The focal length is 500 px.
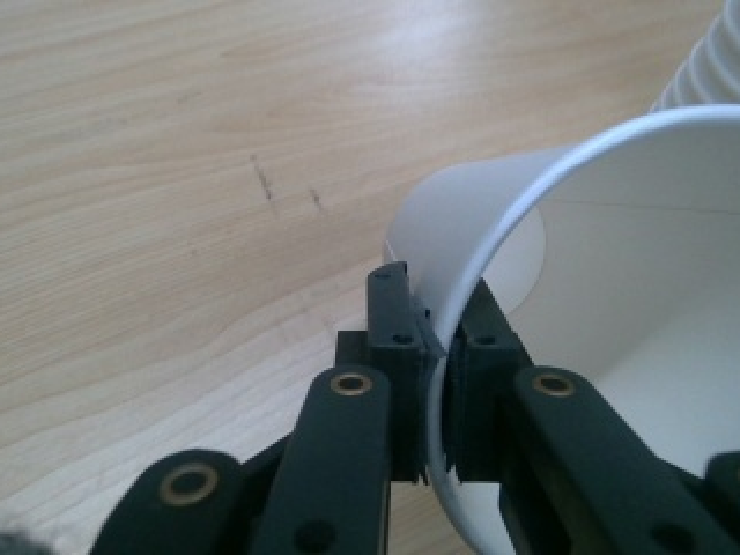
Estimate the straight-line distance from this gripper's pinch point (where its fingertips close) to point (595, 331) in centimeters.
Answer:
10.2

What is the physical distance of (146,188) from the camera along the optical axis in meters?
0.245

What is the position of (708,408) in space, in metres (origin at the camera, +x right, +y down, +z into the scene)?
(0.098, 0.038, 0.145)

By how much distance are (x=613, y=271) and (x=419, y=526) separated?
0.383 ft

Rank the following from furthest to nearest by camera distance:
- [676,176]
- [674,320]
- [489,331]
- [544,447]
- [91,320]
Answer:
[91,320]
[674,320]
[676,176]
[489,331]
[544,447]

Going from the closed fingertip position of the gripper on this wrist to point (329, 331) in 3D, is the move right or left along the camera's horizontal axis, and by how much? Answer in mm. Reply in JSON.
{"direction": "left", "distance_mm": 27}

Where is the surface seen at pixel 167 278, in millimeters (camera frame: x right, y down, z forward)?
(-90, 0, 223)

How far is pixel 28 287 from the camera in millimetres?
217

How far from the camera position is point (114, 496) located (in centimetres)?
18.2

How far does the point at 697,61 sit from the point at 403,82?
148 mm

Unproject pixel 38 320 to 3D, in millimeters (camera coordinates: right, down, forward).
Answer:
(-140, 18, 210)

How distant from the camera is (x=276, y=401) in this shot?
0.660 ft

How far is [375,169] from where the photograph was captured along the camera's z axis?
0.260m

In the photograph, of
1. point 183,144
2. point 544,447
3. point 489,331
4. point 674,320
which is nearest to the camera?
point 544,447

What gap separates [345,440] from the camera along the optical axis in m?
0.062

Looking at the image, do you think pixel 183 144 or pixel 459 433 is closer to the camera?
pixel 459 433

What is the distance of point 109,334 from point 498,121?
22.5cm

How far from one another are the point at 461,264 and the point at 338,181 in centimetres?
17.9

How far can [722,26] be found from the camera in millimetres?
225

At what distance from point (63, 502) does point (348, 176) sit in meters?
0.183

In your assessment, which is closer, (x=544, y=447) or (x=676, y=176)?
(x=544, y=447)

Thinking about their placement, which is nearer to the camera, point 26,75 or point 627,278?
point 627,278

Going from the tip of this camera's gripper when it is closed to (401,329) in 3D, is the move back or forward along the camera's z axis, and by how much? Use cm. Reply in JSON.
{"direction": "back", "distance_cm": 3.0}

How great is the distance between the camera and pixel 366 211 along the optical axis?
247mm

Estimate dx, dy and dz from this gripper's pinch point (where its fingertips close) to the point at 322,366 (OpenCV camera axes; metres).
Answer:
(-0.029, 0.029, 0.095)

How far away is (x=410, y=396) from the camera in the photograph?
7.9cm

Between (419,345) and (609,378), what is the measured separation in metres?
0.125
